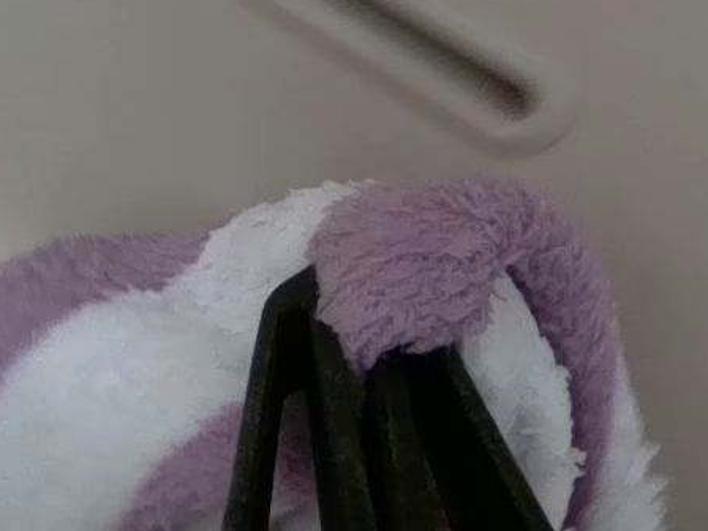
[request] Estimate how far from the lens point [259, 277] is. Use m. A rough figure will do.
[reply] 0.13m
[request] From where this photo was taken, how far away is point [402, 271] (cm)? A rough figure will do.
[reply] 12cm
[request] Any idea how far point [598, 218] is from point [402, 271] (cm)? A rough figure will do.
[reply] 7cm
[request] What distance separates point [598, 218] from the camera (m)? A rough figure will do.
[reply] 0.18m
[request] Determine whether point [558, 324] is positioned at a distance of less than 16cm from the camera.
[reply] Yes
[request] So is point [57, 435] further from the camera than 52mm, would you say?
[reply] Yes
